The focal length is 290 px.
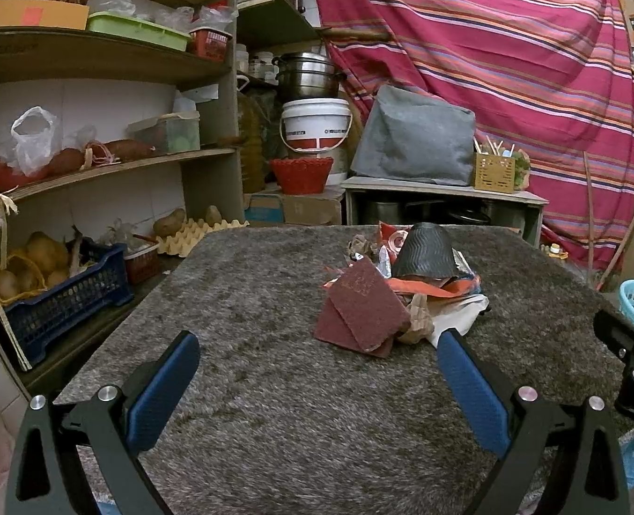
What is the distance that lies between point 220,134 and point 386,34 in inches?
35.85

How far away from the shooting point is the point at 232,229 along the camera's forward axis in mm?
644

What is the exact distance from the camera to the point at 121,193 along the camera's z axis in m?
0.732

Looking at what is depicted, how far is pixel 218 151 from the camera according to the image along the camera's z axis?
2.723ft

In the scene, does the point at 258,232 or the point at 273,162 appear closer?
the point at 258,232

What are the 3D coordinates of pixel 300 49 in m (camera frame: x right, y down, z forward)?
(-0.081, -1.048, 1.185)

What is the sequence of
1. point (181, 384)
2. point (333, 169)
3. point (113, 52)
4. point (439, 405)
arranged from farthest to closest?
point (333, 169) → point (113, 52) → point (439, 405) → point (181, 384)

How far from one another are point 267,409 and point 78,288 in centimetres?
46.6

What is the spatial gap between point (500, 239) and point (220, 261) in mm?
578

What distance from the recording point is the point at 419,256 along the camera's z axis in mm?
334

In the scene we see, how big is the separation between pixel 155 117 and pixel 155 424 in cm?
81.4

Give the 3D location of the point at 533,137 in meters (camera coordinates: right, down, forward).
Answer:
(1.033, -0.567, 1.003)

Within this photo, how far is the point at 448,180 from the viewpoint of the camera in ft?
3.127

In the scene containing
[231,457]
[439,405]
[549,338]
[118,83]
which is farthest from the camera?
[118,83]

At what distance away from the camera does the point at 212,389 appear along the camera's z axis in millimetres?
233

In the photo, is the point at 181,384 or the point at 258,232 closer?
the point at 181,384

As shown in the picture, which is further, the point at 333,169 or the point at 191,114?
the point at 333,169

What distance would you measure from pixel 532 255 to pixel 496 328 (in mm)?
288

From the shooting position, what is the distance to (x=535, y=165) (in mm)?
1054

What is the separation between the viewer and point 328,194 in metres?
0.969

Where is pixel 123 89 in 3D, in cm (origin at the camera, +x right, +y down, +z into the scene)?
(-59.7, -51.5, 63.1)

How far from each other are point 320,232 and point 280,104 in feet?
2.749

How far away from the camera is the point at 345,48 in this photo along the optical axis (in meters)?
1.146
